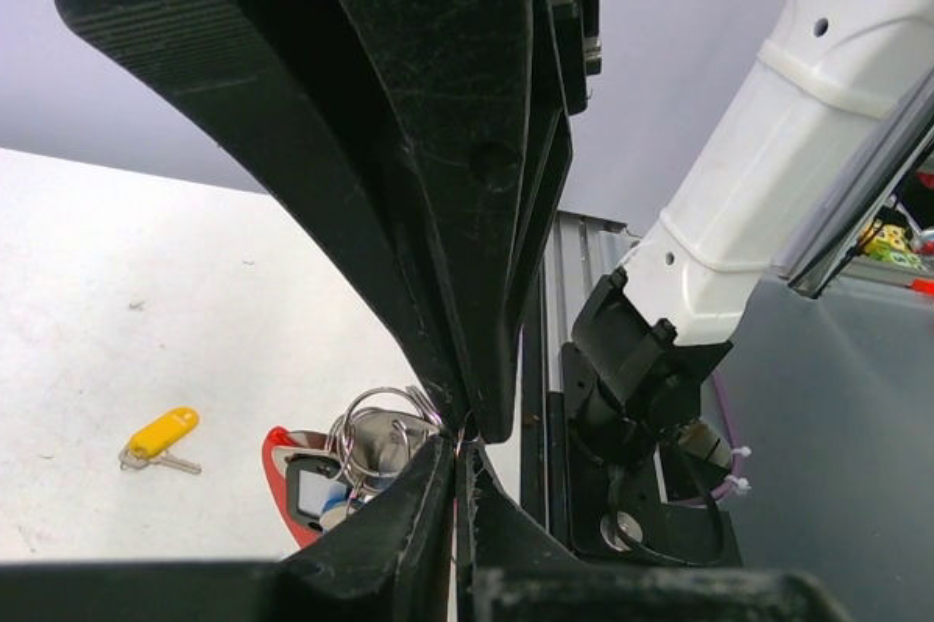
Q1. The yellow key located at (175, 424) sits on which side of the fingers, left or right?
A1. Looks like left.

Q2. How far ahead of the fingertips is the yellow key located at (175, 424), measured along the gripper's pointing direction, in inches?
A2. Around 6.2 inches to go.

